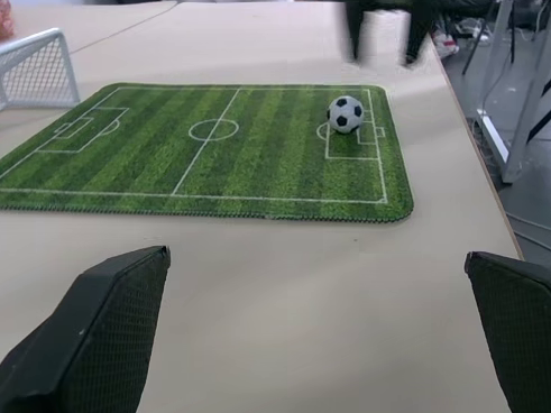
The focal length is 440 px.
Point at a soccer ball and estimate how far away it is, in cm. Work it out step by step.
Position in the image: (346, 113)
Edges: (345, 95), (345, 134)
Size in the image = 134 − 95 = 39 px
True size ≈ 2.4 cm
Distance = focal length × true size ÷ size in the image = 440 × 2.4 ÷ 39 = 27.1 cm
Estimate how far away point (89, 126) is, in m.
0.291
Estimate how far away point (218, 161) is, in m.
0.242
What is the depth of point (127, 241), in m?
0.189
